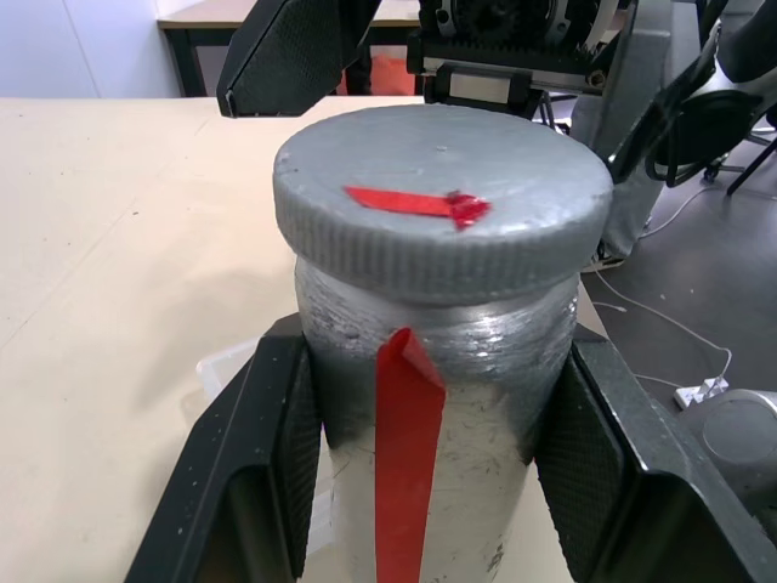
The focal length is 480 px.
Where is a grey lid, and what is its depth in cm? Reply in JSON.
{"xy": [546, 187], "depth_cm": 6.3}
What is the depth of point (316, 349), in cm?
7.3
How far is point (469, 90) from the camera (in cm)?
14.1
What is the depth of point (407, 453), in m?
0.070
